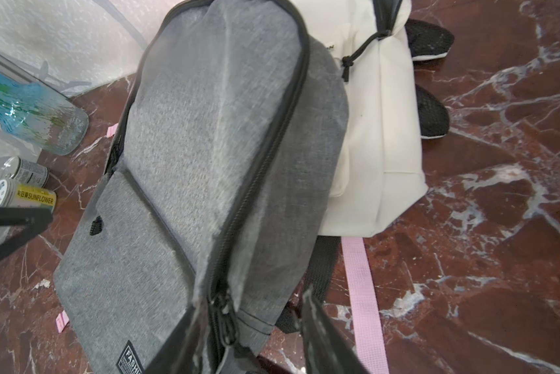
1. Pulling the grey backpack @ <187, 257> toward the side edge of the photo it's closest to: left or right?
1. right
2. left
2. left
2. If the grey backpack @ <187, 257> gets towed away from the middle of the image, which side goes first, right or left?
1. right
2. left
2. left
